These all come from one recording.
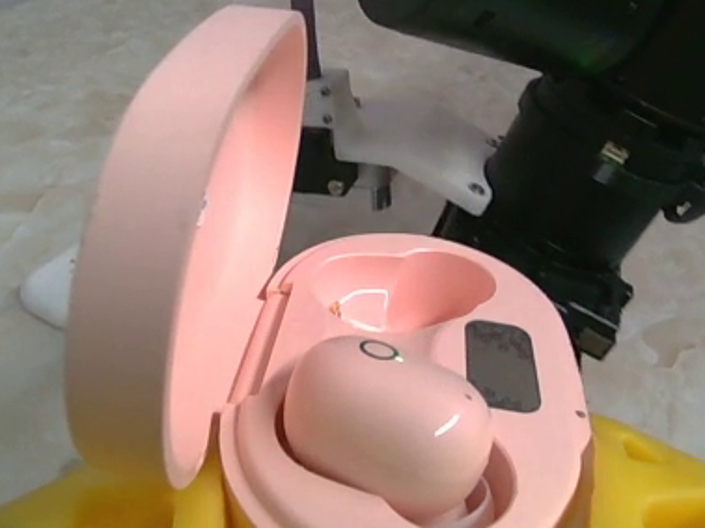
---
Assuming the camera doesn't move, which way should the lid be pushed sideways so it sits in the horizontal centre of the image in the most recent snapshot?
Right.
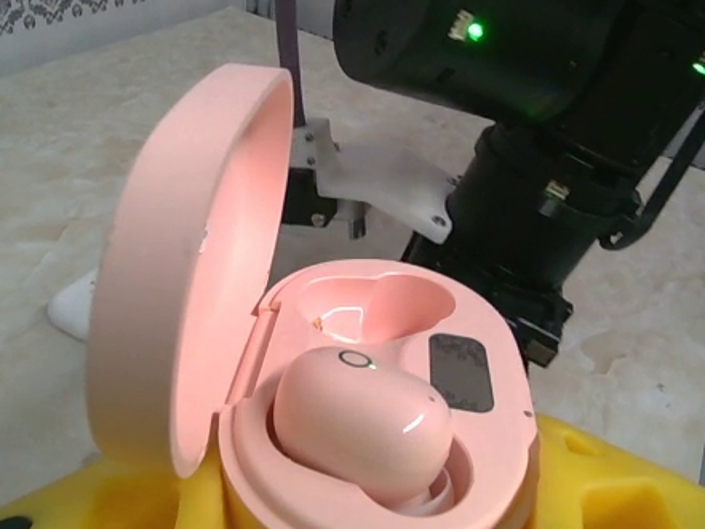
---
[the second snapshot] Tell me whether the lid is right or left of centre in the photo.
Left.
